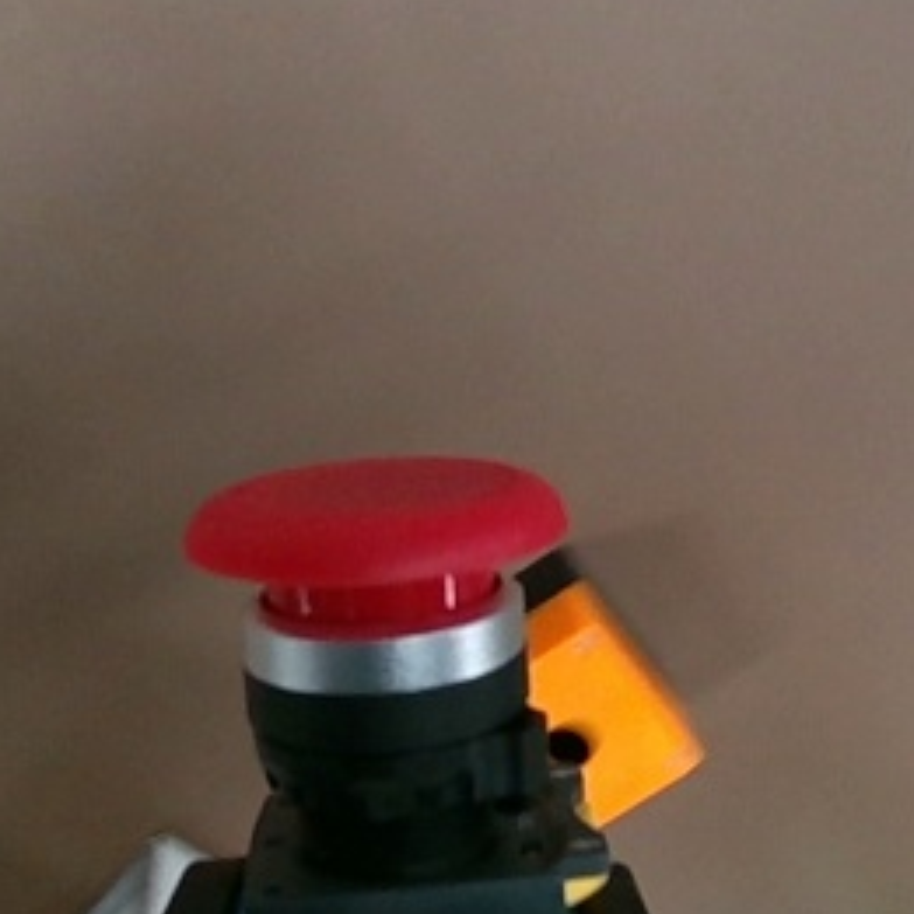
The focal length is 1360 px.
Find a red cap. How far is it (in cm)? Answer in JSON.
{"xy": [348, 544], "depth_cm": 12.8}
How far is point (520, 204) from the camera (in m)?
0.477
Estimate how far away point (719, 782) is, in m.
0.587
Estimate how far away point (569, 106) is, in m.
0.465
